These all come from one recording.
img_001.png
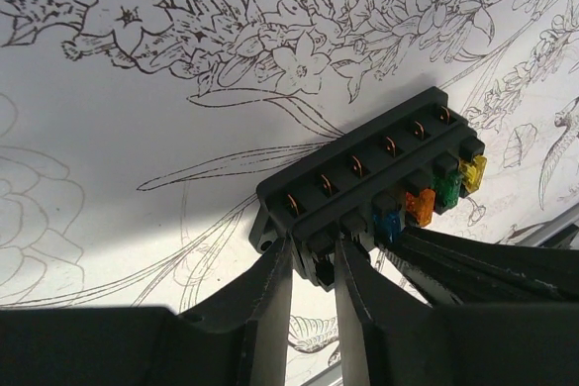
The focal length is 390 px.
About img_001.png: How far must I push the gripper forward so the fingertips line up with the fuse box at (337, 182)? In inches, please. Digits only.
0.7
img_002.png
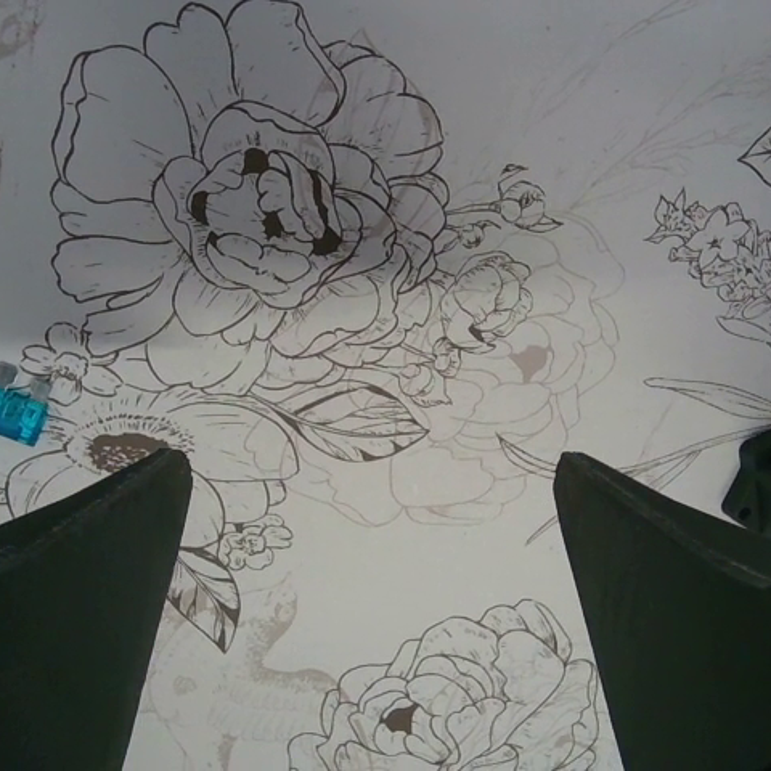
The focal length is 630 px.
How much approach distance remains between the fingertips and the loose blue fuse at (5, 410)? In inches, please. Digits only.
1.0
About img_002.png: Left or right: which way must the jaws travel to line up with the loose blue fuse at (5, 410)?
left
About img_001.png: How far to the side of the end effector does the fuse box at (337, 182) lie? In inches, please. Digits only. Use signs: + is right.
+0.5
